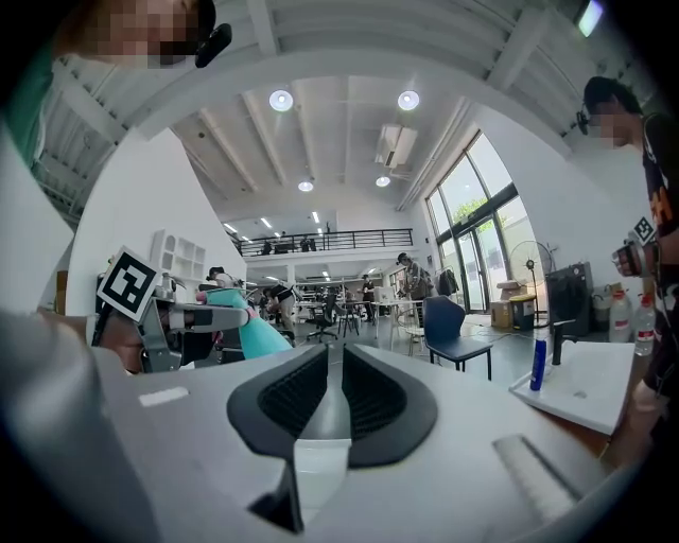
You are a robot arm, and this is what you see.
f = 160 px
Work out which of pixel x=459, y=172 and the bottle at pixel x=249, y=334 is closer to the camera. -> the bottle at pixel x=249, y=334
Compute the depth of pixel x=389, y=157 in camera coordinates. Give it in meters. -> 3.721 meters
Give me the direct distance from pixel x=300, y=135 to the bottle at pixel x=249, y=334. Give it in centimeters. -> 581.9 centimeters
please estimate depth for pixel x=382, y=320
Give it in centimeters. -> 455.5 centimeters
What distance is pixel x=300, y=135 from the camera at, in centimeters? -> 409.2 centimeters
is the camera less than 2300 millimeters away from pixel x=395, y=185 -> no
